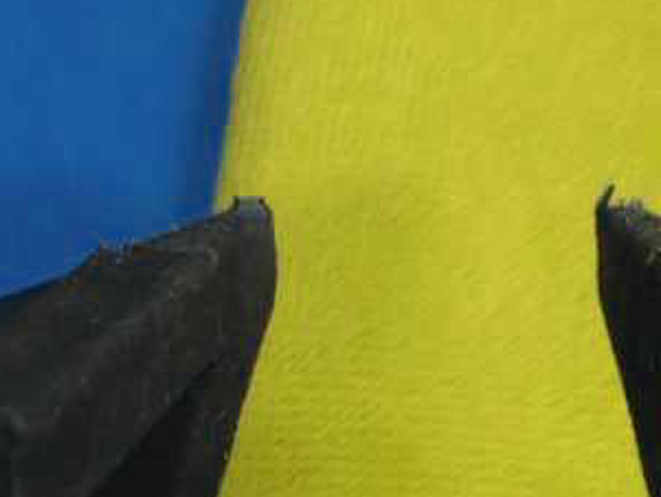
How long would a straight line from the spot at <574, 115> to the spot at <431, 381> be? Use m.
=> 0.044 meters
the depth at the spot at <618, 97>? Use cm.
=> 20.2 centimeters
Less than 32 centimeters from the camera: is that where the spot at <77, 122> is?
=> yes
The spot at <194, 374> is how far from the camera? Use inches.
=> 5.3 inches
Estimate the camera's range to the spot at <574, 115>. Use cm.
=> 20.2 centimeters
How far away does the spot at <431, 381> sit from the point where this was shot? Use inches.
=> 7.6 inches
